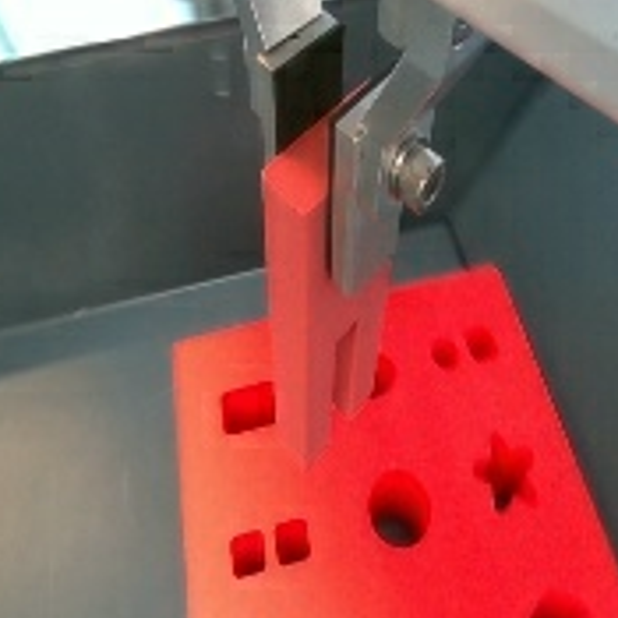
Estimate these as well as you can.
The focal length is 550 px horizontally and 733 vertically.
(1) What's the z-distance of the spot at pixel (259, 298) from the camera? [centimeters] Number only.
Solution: 44.7
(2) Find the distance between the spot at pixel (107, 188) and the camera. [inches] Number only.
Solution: 15.9
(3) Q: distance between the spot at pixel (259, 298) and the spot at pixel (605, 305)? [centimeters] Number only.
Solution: 24.9
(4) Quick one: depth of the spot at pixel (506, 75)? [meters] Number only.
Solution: 0.423
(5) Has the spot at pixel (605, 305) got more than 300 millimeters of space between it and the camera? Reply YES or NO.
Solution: YES.
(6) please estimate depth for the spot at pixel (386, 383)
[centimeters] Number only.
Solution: 36.9
